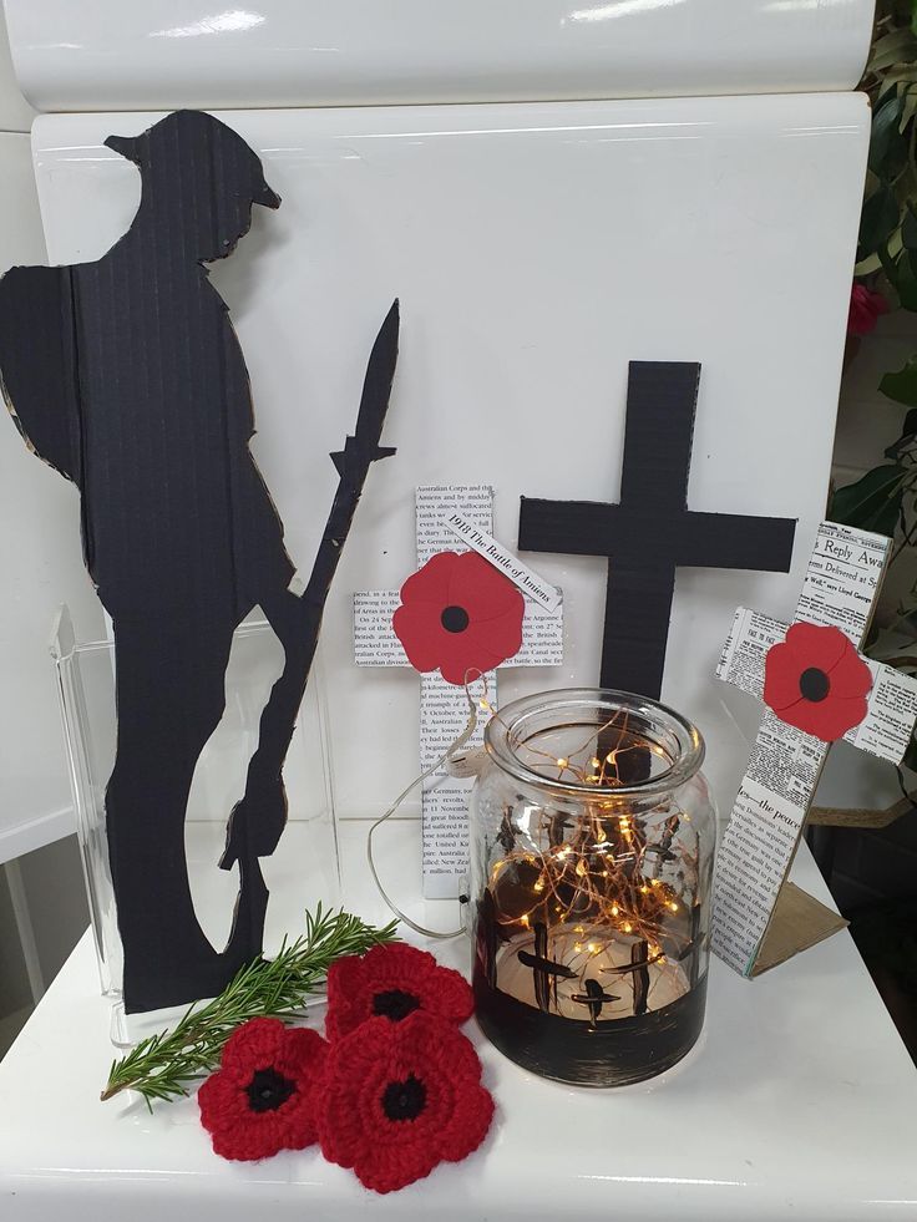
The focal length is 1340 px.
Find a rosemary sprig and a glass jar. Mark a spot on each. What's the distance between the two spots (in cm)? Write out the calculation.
Rosemary sprig: at (243, 1004), depth ≈ 56.7 cm
Glass jar: at (593, 887), depth ≈ 57.5 cm
Difference across the image ≈ 15.7 cm
Depth difference = 57.5 - 56.7 = 0.8 cm
Straight-line distance = √(difference across the image² + depth difference²) = √(15.7² + 0.8²) = 15.7 cm
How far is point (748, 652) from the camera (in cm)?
59.8
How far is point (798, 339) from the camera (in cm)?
61.1
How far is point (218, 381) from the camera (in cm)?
57.6
